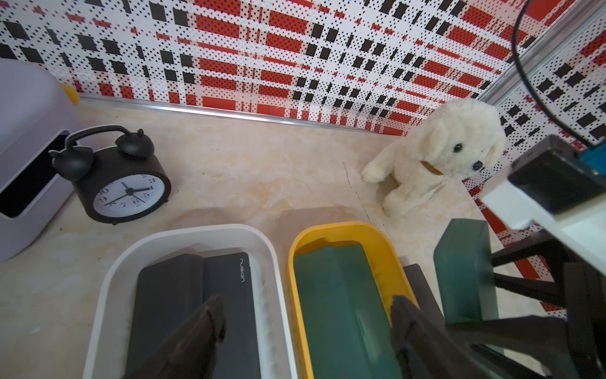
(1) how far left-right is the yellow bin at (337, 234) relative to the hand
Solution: 0.047 m to the right
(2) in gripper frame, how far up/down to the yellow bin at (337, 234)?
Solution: 0.115 m down
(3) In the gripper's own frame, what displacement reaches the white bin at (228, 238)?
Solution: 0.098 m to the left, 0.086 m down, 0.148 m forward
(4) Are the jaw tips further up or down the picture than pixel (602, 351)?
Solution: up
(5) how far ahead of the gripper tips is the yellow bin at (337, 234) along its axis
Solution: 0.192 m
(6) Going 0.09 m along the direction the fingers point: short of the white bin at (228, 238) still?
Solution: yes
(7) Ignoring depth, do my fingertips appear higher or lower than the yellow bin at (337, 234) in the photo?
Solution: lower
